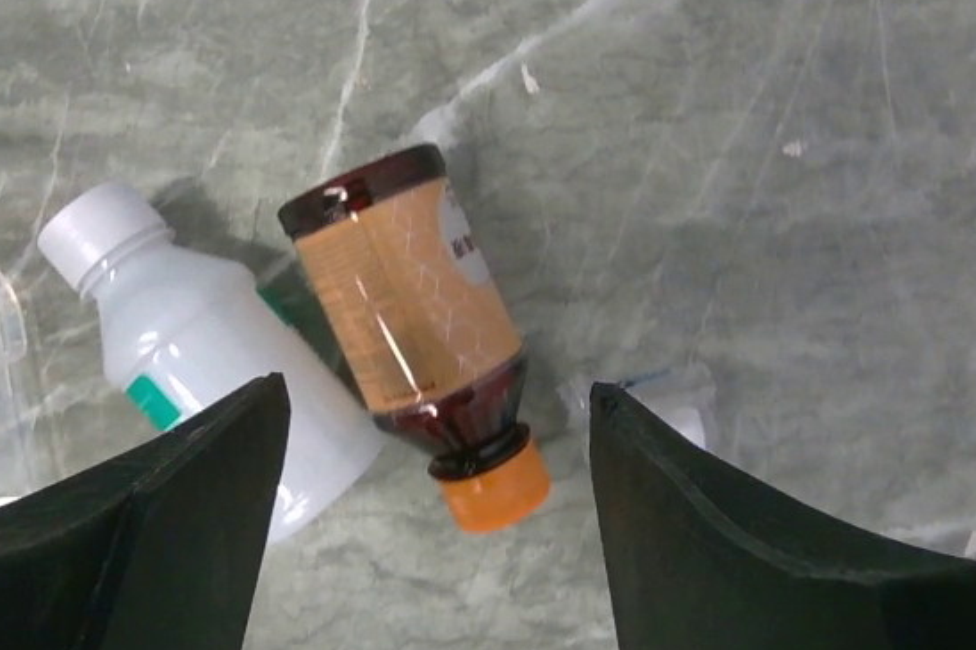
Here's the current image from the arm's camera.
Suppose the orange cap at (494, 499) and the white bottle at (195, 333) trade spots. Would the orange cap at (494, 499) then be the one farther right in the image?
no

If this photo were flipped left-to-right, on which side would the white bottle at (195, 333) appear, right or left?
right

